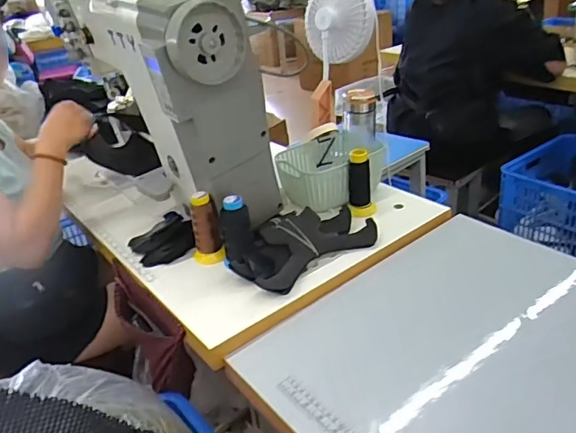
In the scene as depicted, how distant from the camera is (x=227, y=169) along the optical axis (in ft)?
2.66

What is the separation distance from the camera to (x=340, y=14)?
114.5 cm

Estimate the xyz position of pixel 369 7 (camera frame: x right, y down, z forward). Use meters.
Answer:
(0.185, -0.474, 1.122)

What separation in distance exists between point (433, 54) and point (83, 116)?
1.12 metres

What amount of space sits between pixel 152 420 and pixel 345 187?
54.4cm

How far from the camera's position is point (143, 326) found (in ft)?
3.06

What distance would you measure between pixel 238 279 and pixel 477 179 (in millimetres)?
1385

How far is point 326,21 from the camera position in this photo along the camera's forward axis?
1.16 m

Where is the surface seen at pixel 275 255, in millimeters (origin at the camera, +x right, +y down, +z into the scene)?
(-20, 64, 816)

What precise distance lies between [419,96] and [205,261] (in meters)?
1.10

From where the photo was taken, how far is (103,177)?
1.23 metres

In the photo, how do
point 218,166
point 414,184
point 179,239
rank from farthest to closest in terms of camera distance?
1. point 414,184
2. point 179,239
3. point 218,166

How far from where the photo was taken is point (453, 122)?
1.62m

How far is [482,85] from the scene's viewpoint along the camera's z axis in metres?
1.53

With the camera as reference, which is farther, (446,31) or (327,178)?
(446,31)

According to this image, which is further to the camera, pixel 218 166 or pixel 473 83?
pixel 473 83

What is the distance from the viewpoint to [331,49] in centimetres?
119.1

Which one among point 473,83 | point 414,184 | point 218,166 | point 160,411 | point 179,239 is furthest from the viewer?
point 473,83

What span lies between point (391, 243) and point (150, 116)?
477mm

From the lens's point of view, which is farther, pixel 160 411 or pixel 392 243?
pixel 392 243

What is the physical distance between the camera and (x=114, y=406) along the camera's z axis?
551 mm

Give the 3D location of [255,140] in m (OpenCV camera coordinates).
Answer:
(-0.054, -0.127, 0.834)

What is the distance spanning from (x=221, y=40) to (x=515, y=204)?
1.14 meters
